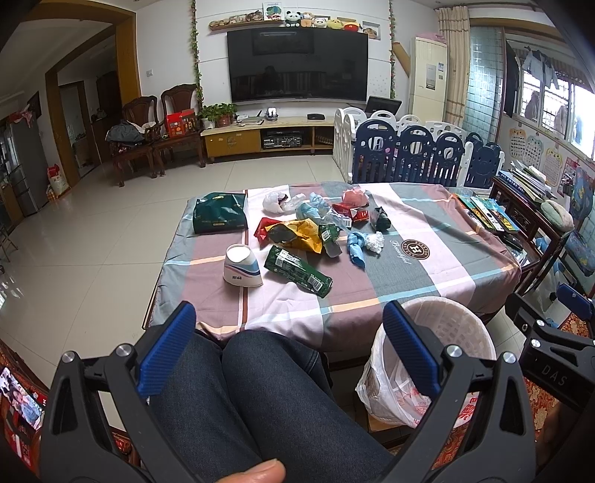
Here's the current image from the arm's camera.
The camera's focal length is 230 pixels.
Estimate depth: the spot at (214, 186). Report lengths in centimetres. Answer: About 200.9 centimetres.
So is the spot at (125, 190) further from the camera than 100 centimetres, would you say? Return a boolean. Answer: True
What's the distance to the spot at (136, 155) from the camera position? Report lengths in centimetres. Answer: About 215.2 centimetres.
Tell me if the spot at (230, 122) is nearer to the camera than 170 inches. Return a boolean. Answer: True
